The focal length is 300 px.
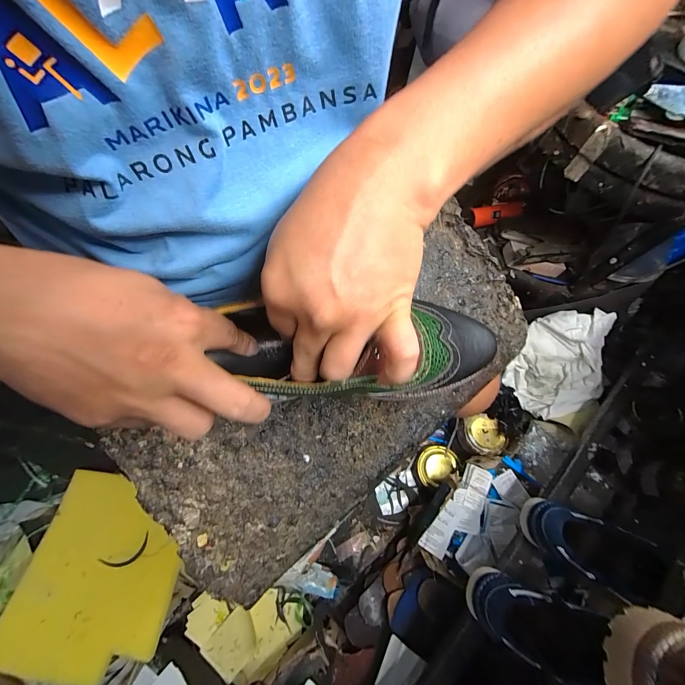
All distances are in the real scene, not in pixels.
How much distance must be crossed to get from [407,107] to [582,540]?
54.7 centimetres

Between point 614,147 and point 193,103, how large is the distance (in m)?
0.51

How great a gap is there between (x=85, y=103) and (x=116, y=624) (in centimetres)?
69.5

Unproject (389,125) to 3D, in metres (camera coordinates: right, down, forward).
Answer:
(0.023, -0.105, 0.142)

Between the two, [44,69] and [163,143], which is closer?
[44,69]

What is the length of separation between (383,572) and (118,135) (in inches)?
29.19

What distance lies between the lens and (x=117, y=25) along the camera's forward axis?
130 millimetres

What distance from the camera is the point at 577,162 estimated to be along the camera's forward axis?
42.0 cm

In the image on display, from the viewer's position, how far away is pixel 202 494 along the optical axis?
273 millimetres

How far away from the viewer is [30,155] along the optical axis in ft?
0.49

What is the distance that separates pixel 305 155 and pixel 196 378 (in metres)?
0.17

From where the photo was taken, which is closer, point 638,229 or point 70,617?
point 70,617

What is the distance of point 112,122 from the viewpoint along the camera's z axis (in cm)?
15.7

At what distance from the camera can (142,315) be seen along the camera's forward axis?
151mm

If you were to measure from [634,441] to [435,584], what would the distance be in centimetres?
46.6

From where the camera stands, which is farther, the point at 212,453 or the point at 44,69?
the point at 212,453

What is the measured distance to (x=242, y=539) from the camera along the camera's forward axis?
0.908ft

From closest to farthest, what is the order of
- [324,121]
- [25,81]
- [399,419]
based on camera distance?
[25,81] < [324,121] < [399,419]

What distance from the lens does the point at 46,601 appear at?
1.509 ft

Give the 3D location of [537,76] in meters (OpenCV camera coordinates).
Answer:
(0.101, -0.139, 0.153)

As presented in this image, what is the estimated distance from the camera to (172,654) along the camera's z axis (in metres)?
0.55

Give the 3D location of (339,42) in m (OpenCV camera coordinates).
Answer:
(-0.002, -0.167, 0.164)

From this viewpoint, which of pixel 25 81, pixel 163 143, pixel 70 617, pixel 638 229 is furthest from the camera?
pixel 638 229
